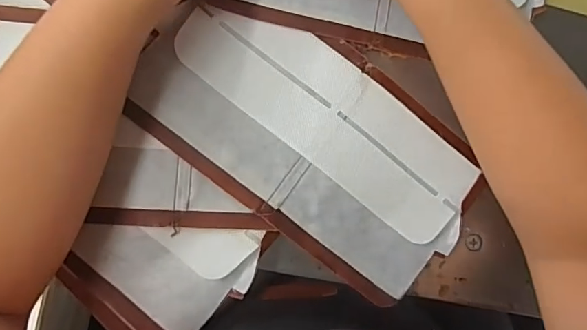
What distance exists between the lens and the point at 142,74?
29.1 centimetres

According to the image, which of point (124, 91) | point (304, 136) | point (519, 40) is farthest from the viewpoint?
point (304, 136)

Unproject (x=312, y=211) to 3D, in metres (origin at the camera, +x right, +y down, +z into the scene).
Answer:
(0.012, 0.030, 0.310)

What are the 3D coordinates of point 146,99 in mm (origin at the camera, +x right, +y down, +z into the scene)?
(-89, -40, 291)

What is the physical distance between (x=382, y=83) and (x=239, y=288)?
164 mm

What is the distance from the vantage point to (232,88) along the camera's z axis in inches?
12.09

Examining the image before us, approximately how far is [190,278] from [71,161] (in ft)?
0.319

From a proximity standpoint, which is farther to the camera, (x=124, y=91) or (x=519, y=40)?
(x=124, y=91)

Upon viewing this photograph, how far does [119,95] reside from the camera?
0.277 m

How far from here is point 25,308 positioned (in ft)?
0.931

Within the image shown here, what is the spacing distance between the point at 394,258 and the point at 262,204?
0.099 meters

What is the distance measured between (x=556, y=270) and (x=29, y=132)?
0.967ft

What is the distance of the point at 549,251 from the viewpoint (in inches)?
10.64

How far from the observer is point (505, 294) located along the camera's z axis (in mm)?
330

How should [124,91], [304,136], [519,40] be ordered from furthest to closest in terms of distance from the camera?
[304,136] > [124,91] > [519,40]

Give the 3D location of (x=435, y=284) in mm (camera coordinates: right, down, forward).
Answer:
(98, 82, 328)

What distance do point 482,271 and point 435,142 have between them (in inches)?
3.80

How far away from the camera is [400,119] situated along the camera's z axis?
0.323 m

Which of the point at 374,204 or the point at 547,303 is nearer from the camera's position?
the point at 547,303

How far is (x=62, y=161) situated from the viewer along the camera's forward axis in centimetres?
26.4

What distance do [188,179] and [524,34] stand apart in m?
0.214

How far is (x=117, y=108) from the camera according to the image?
0.279 meters
